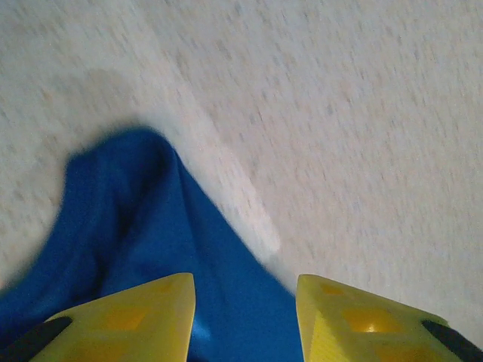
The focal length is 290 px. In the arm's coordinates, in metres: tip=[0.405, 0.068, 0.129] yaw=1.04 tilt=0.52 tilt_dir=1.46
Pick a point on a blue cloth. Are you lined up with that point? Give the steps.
Blue cloth: pixel (136, 222)
Where the gripper would land: (166, 192)
Error right in the image ~ -0.020 m
Error up in the image ~ -0.019 m
Image right, in the arm's axes = (cos(yaw), sin(yaw)) = (cos(1.04), sin(1.04)) = (0.506, 0.862)
Image up, in the arm's axes = (-sin(yaw), cos(yaw)) = (-0.862, 0.506)
Move = error right * image right + error up * image up = -0.020 * (0.506, 0.862) + (-0.019) * (-0.862, 0.506) = (0.006, -0.027) m
New position = tip + move = (0.405, 0.068) + (0.006, -0.027) = (0.411, 0.041) m
Length of the move = sqrt(0.006**2 + (-0.027)**2) = 0.028 m
Lined up (within 0.02 m)? 0.028 >= 0.02, so no
